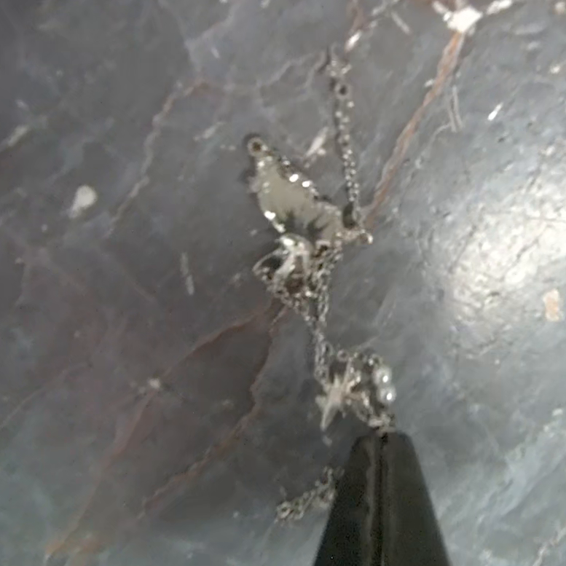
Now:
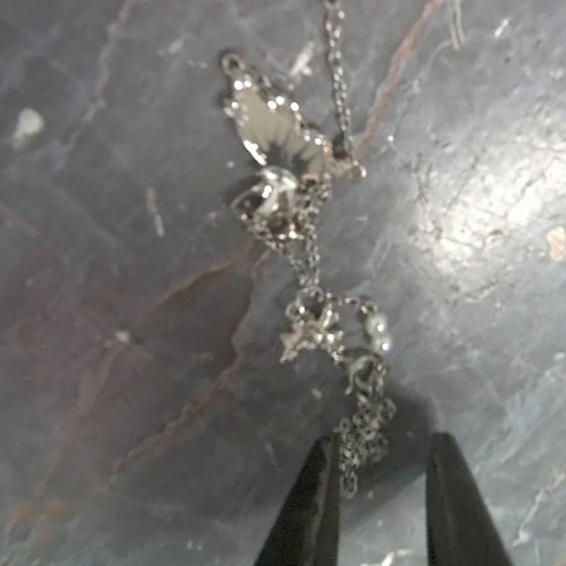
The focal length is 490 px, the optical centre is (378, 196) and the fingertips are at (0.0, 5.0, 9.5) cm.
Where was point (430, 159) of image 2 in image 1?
[431, 228]
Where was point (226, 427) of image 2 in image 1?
[244, 471]
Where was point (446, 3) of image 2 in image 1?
[444, 92]
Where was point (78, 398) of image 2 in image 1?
[113, 438]
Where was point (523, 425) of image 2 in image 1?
[524, 478]
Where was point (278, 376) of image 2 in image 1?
[292, 424]
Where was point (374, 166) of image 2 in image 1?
[381, 233]
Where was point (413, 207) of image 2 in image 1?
[416, 270]
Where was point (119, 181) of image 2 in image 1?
[158, 247]
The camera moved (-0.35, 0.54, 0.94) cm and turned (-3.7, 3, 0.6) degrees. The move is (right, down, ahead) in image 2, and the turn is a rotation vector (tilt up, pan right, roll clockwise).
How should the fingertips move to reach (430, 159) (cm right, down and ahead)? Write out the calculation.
In image 1: (431, 228)
Lens distortion: small, but non-square pixels can throw off triangulation
Depth ≈ 8.3 cm
Right of the camera = (x − centre x) × depth / focal length = (430 − 378) × 8.3 / 490 = 0.9 cm
Down from the camera = (y − centre y) × depth / focal length = (159 − 196) × 8.3 / 490 = -0.6 cm
From the fingertips = (right, down, depth) − fingertips = (0.9, -0.6, 8.3) − (0.0, 5.0, 9.5) = (0.9, -5.6, -1.2) cm
Between the fingers? no
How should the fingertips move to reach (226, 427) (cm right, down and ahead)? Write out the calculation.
In image 1: (244, 471)
Lens distortion: small
Without the rotation = (244, 471) rotated by (3.7, -3, -0.6) degrees = (224, 436)
Disparity in y = 436 − 427 = 9 px, too small to triangulate
Depth ≈ 9.0 cm
Right of the camera ≈ -2.8 cm
Down from the camera ≈ 4.0 cm
From the fingertips = (right, down, depth) − fingertips = (-2.8, 4.0, 9.0) − (0.0, 5.0, 9.5) = (-2.8, -1.0, -0.5) cm
Between the fingers? maybe
